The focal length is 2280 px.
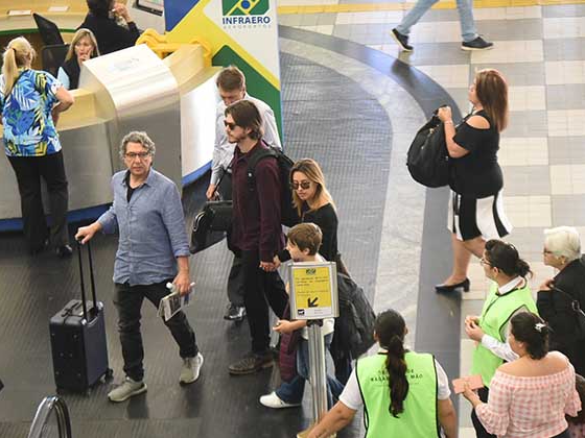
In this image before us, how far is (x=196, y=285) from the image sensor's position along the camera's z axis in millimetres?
14821

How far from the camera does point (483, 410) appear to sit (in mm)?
9163

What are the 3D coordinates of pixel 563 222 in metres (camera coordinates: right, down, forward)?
(1.91, 0.03, 16.07)

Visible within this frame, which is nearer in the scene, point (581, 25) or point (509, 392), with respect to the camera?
point (509, 392)

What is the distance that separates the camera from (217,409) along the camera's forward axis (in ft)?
39.6

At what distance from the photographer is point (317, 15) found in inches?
1002

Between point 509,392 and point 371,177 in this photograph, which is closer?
point 509,392

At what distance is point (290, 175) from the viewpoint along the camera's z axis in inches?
457

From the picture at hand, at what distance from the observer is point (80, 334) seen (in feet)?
39.9

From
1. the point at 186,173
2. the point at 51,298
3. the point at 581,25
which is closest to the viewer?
the point at 51,298

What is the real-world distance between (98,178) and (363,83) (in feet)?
17.5

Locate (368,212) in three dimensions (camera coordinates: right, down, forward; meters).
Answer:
(0.55, -0.05, 16.50)

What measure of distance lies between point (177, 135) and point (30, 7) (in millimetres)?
7048

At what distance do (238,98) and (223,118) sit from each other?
2.51 ft

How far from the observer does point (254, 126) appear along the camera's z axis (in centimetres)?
1193

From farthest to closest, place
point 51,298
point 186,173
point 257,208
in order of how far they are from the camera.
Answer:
point 186,173
point 51,298
point 257,208

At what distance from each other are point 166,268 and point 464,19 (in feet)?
36.3

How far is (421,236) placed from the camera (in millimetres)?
15825

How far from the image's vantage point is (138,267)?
38.8 ft

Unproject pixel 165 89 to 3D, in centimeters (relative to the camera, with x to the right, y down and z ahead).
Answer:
(-91, -94, 1641)

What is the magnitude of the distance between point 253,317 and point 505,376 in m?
3.73

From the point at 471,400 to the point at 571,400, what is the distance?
414 millimetres

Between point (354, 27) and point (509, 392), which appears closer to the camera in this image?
point (509, 392)
